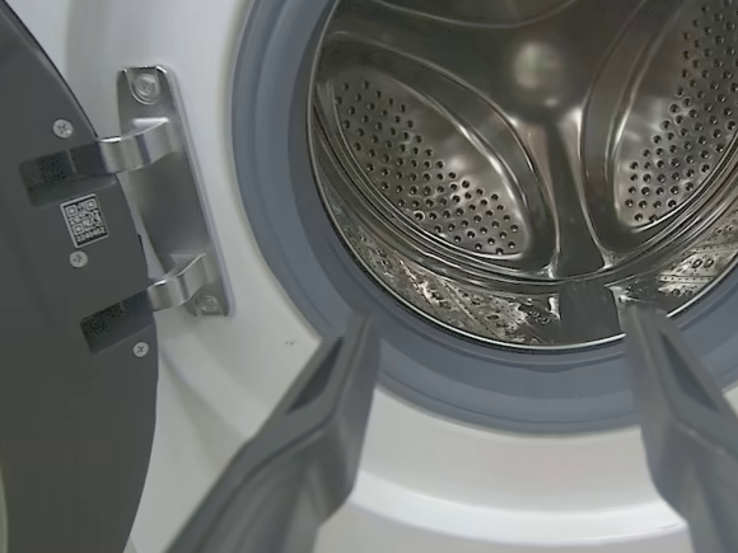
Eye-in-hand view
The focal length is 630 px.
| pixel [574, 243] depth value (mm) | 741 |
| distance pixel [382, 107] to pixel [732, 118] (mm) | 400 |
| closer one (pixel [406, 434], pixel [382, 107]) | pixel [406, 434] |
